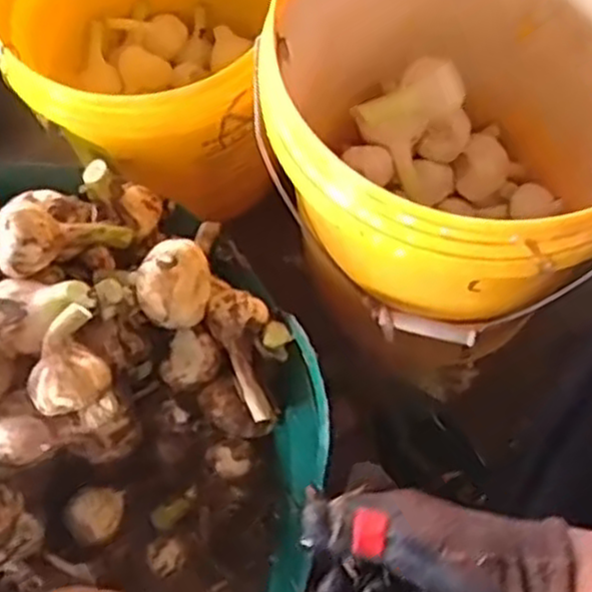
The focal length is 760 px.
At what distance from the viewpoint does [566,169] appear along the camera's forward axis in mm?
697

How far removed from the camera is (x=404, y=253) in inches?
18.84

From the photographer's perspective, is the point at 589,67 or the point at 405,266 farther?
the point at 589,67

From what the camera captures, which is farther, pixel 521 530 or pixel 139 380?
pixel 139 380

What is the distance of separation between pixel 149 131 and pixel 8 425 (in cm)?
25.8

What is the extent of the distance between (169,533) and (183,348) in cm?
14.1

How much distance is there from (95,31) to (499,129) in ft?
1.430

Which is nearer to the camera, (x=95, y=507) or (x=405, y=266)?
(x=405, y=266)

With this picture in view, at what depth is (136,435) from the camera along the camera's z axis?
61.2 cm

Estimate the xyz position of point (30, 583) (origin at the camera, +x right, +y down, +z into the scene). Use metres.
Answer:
(-0.184, 0.199, 0.551)

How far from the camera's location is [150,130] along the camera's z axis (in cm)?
63.1

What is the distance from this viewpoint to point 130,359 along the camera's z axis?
56.1cm

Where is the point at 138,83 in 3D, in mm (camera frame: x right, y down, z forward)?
(-167, -227, 807)

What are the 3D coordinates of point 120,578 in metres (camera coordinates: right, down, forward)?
(-0.134, 0.216, 0.604)

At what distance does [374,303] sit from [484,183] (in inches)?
8.36

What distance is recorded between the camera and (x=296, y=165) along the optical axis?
501 mm

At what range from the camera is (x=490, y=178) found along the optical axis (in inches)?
29.12

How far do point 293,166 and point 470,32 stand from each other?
0.953 ft

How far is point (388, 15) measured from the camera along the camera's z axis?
0.670m

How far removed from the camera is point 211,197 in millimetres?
753

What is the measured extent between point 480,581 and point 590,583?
0.176ft

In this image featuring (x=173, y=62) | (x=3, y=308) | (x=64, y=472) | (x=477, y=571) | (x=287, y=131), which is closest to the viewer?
(x=477, y=571)

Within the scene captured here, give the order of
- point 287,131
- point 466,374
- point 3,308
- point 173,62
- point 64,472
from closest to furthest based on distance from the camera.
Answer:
point 287,131, point 3,308, point 64,472, point 466,374, point 173,62
